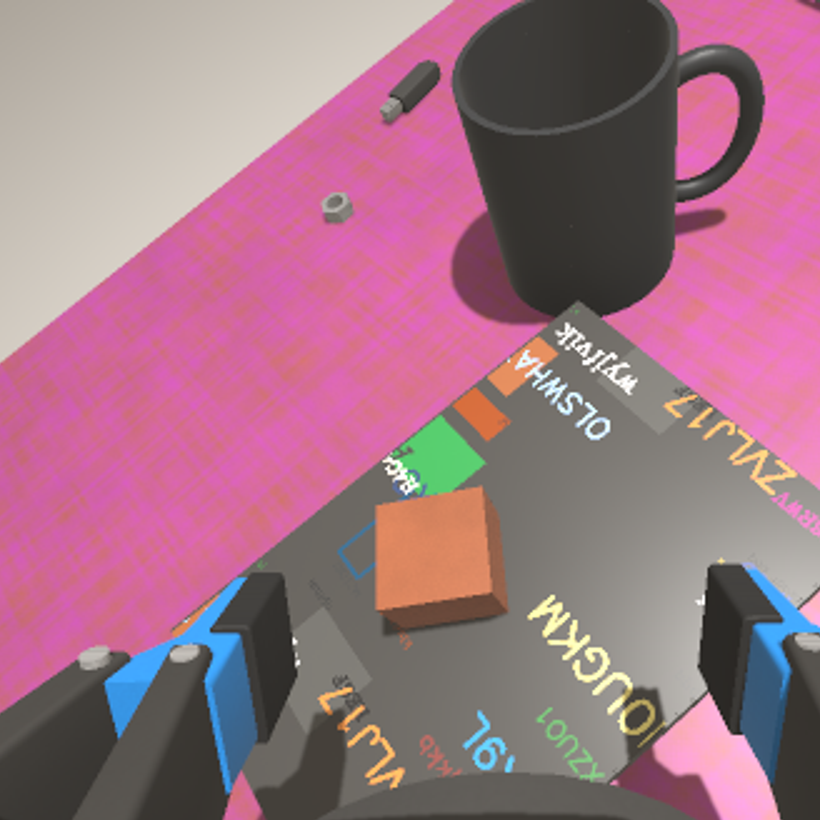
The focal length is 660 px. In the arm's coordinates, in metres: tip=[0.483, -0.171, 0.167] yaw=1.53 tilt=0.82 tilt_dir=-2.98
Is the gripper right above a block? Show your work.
Block: at (438, 558)
Where the gripper would land if lowered straight down: (558, 687)
Gap right in the picture ≈ -0.036 m
Gap up in the picture ≈ 0.042 m
Picture right, in the arm's axes = (cos(yaw), sin(yaw)) = (cos(1.53), sin(1.53)) = (0.041, 0.999)
Picture up, in the arm's axes = (-sin(yaw), cos(yaw)) = (-0.999, 0.041)
Move = gap right × picture right + gap up × picture up = -0.036 × (0.041, 0.999) + 0.042 × (-0.999, 0.041) = (-0.043, -0.034) m
Target = tip + move = (0.483, -0.171) + (-0.043, -0.034) = (0.440, -0.205) m
Length of the move = √((-0.043)² + (-0.034)²) = 0.055 m
Lined up (within 0.02 m)? 0.055 ≥ 0.02, so no
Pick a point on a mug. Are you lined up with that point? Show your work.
Mug: at (603, 171)
Where the gripper would land if lowered straight down: (558, 687)
Gap right in the picture ≈ 0.036 m
Gap up in the picture ≈ 0.176 m
Picture right, in the arm's axes = (cos(yaw), sin(yaw)) = (cos(1.53), sin(1.53)) = (0.041, 0.999)
Picture up, in the arm's axes = (-sin(yaw), cos(yaw)) = (-0.999, 0.041)
Move = gap right × picture right + gap up × picture up = 0.036 × (0.041, 0.999) + 0.176 × (-0.999, 0.041) = (-0.174, 0.043) m
Target = tip + move = (0.483, -0.171) + (-0.174, 0.043) = (0.309, -0.128) m
Length of the move = √((-0.174)² + 0.043²) = 0.179 m
Lined up (within 0.02 m)? 0.179 ≥ 0.02, so no
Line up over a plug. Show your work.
Plug: at (411, 88)
Where the gripper would land if lowered straight down: (558, 687)
Gap right in the picture ≈ -0.072 m
Gap up in the picture ≈ 0.366 m
Picture right, in the arm's axes = (cos(yaw), sin(yaw)) = (cos(1.53), sin(1.53)) = (0.041, 0.999)
Picture up, in the arm's axes = (-sin(yaw), cos(yaw)) = (-0.999, 0.041)
Move = gap right × picture right + gap up × picture up = -0.072 × (0.041, 0.999) + 0.366 × (-0.999, 0.041) = (-0.369, -0.057) m
Target = tip + move = (0.483, -0.171) + (-0.369, -0.057) = (0.114, -0.228) m
Length of the move = √((-0.369)² + (-0.057)²) = 0.373 m
Lined up to begin with (within 0.02 m)? 0.373 ≥ 0.02, so no
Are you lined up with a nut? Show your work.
Nut: at (336, 206)
Where the gripper would land if lowered straight down: (558, 687)
Gap right in the picture ≈ -0.120 m
Gap up in the picture ≈ 0.287 m
Picture right, in the arm's axes = (cos(yaw), sin(yaw)) = (cos(1.53), sin(1.53)) = (0.041, 0.999)
Picture up, in the arm's axes = (-sin(yaw), cos(yaw)) = (-0.999, 0.041)
Move = gap right × picture right + gap up × picture up = -0.120 × (0.041, 0.999) + 0.287 × (-0.999, 0.041) = (-0.292, -0.108) m
Target = tip + move = (0.483, -0.171) + (-0.292, -0.108) = (0.191, -0.279) m
Length of the move = √((-0.292)² + (-0.108)²) = 0.311 m
Lined up (within 0.02 m)? 0.311 ≥ 0.02, so no
